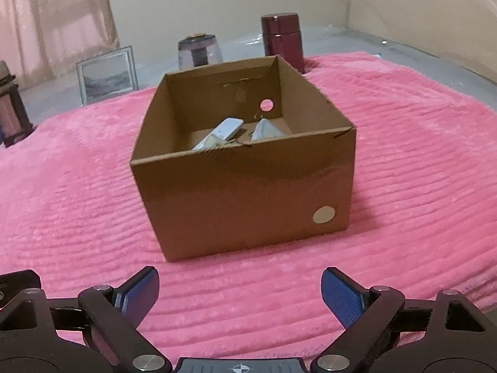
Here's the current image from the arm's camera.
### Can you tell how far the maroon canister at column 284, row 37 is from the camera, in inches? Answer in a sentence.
The range from the camera to the maroon canister at column 284, row 37 is 30.9 in.

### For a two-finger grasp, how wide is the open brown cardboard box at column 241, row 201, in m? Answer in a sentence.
Side to side, the width of the open brown cardboard box at column 241, row 201 is about 0.209 m.

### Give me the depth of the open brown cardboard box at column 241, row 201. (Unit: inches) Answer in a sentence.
The open brown cardboard box at column 241, row 201 has a depth from the camera of 12.0 in.

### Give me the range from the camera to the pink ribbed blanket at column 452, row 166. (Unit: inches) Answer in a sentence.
The pink ribbed blanket at column 452, row 166 appears at a camera distance of 15.8 in.

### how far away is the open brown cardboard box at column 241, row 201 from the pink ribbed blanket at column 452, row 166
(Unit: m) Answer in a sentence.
The distance of the pink ribbed blanket at column 452, row 166 from the open brown cardboard box at column 241, row 201 is about 0.340 m.

